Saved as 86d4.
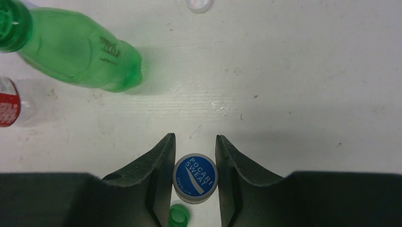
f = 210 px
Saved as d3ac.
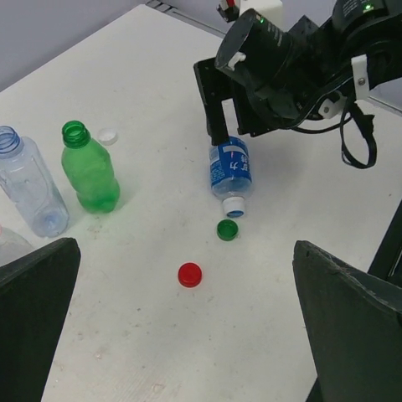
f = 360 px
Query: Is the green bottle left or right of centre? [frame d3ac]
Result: left
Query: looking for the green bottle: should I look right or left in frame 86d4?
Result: left
